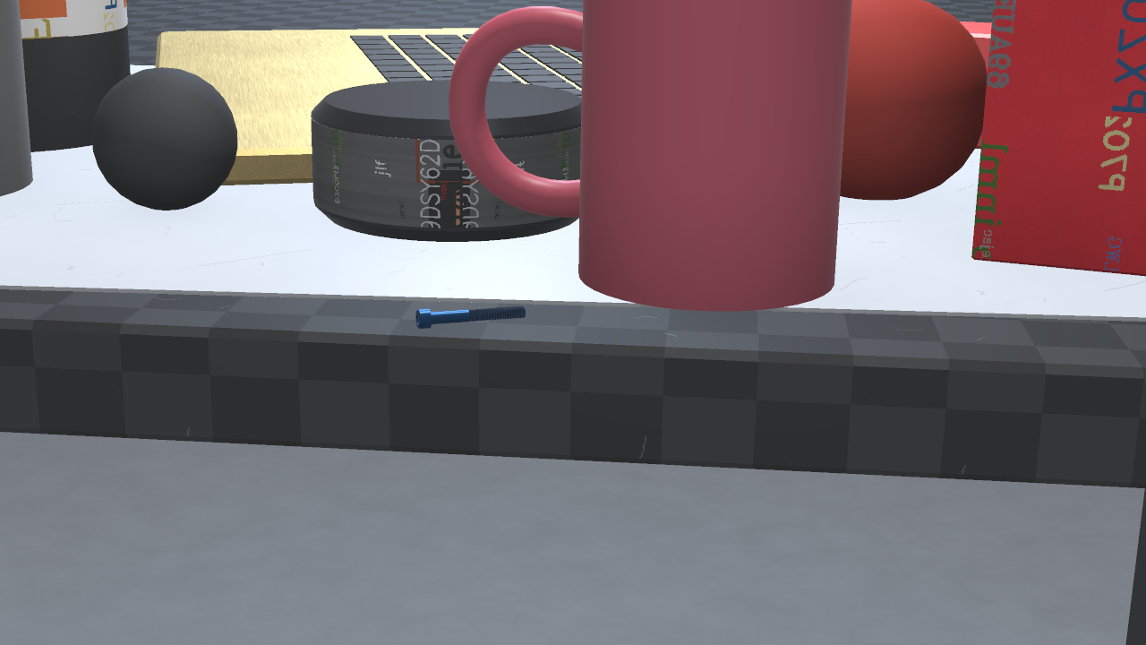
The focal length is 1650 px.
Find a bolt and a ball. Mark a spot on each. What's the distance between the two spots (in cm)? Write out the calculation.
Bolt: at (466, 315), depth: about 39.1 cm
Ball: at (165, 139), depth: about 47.7 cm
Gap in the image plane: about 10.6 cm
Depth gap = 47.7 - 39.1 = 8.6 cm
Distance = sqrt(gap in the image plane^2 + depth gap^2) = sqrt(10.6^2 + 8.6^2) = 13.6 cm
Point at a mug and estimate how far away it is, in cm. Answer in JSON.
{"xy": [685, 144], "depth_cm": 39.4}
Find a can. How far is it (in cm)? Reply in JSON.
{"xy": [421, 167], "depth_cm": 45.9}
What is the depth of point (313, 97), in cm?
64.2
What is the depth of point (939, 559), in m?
1.932
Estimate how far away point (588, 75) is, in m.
0.411
